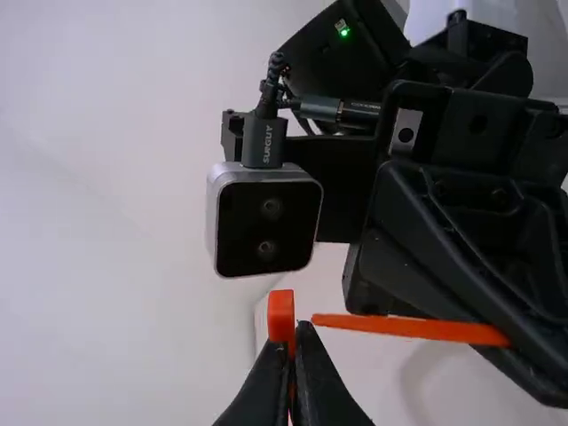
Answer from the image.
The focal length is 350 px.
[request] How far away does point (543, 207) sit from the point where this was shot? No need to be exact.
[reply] Looks like 11 cm.
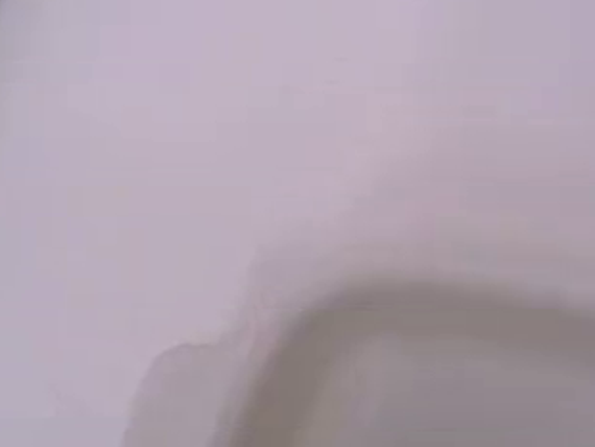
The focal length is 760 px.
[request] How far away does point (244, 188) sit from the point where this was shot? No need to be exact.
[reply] Looks like 26 cm.
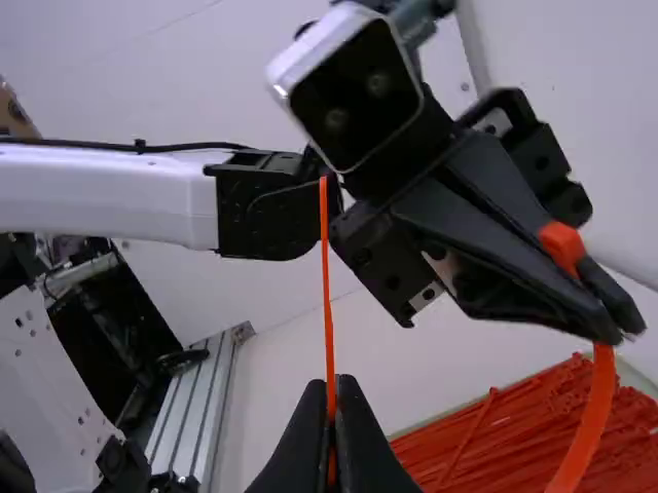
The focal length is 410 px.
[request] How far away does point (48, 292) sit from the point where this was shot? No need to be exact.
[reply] Looks like 172 cm.
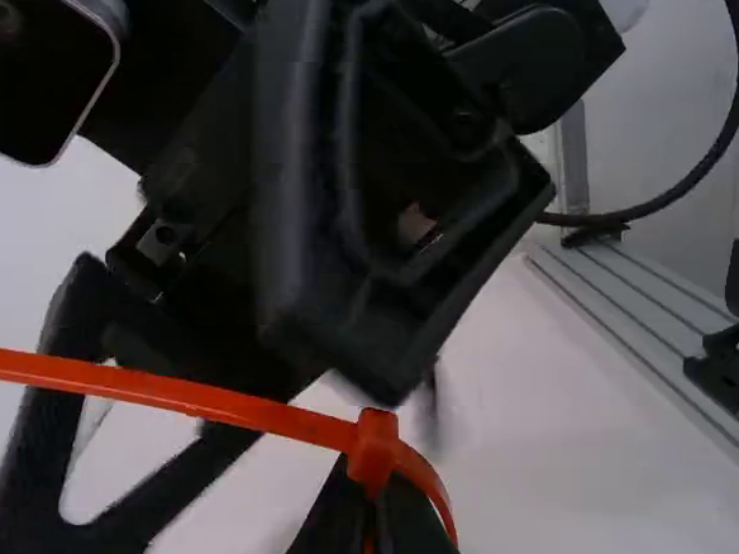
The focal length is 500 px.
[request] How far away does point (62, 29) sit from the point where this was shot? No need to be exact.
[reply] Looks like 11 cm.
